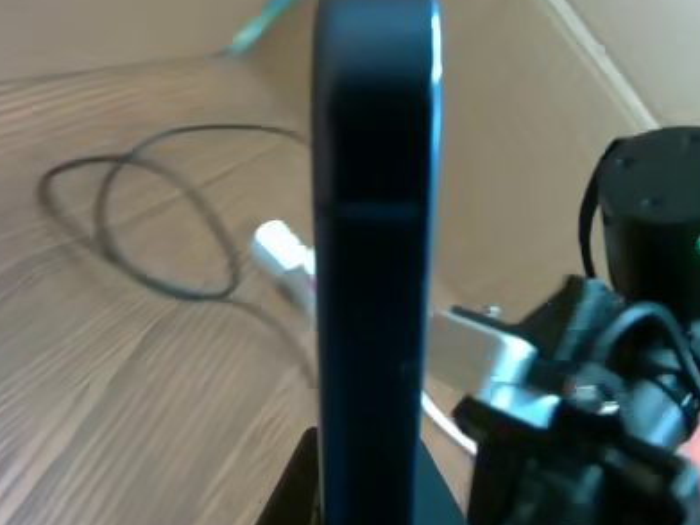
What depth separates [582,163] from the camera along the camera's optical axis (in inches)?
37.49

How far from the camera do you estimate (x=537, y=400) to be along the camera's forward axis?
0.638 feet

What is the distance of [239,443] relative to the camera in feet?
1.63

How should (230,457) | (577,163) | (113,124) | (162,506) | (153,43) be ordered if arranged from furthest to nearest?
1. (577,163)
2. (153,43)
3. (113,124)
4. (230,457)
5. (162,506)

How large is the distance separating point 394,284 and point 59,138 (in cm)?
58.4

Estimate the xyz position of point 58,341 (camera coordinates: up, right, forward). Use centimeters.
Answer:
(-5.7, -21.0, 42.9)

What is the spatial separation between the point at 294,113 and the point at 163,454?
2.335 ft

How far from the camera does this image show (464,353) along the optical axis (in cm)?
19.9

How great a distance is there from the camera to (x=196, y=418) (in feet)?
1.57

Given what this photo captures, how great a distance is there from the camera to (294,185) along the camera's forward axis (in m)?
0.86

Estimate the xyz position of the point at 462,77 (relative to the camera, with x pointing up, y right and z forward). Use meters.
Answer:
(0.306, 0.188, 0.952)

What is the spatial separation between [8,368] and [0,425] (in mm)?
40

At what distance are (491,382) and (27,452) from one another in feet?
1.03

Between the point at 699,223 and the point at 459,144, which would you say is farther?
the point at 459,144

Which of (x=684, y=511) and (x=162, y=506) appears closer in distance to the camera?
(x=684, y=511)

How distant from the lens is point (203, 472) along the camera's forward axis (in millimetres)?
453

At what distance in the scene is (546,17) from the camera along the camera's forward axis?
35.12 inches

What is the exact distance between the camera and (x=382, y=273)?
53 millimetres

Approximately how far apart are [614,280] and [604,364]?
1.43 inches

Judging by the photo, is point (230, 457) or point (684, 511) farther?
point (230, 457)

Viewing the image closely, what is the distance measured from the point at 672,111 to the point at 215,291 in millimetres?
763

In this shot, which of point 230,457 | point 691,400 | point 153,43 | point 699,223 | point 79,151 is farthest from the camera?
point 153,43

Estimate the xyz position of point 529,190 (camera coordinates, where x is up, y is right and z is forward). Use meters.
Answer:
(0.124, 0.310, 0.988)
